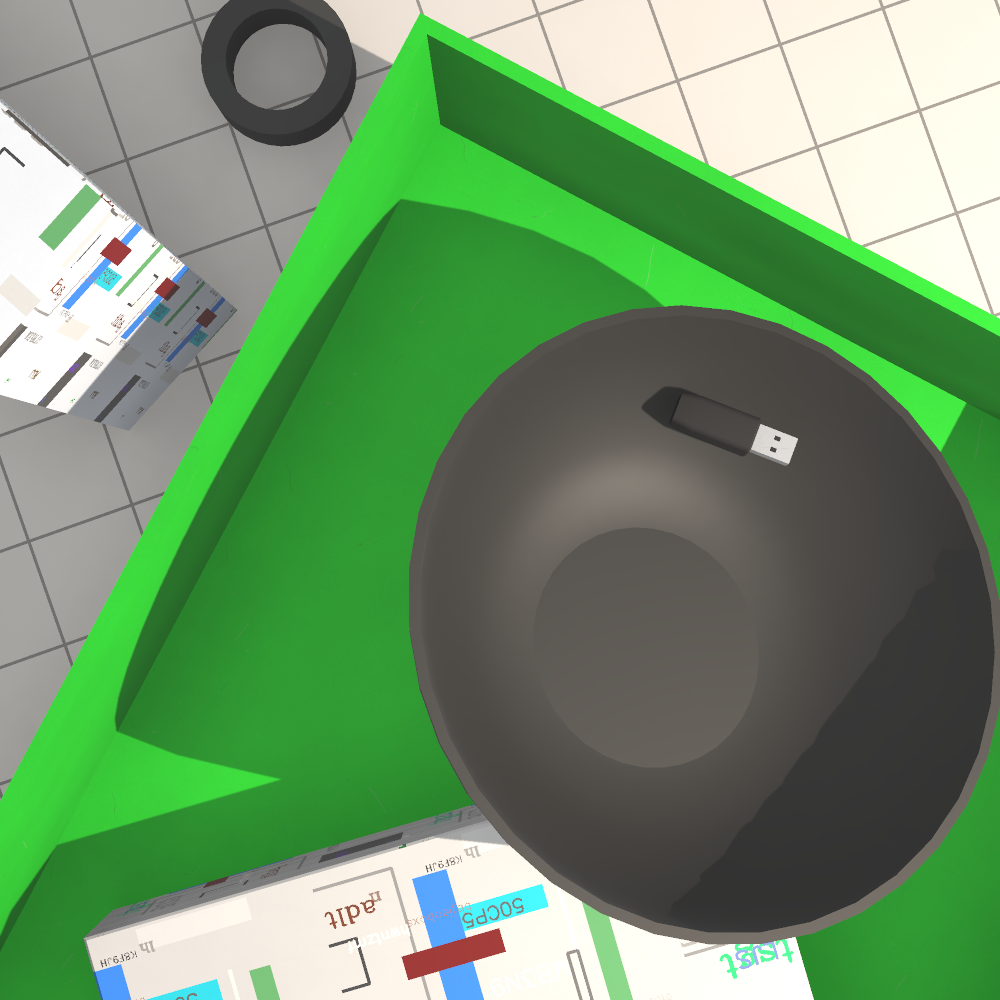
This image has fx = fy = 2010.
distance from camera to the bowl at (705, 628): 600 mm.
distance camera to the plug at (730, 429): 580 mm.
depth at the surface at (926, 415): 645 mm.
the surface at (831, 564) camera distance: 605 mm.
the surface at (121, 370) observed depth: 572 mm.
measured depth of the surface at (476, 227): 646 mm.
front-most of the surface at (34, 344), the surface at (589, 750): The surface at (34, 344).
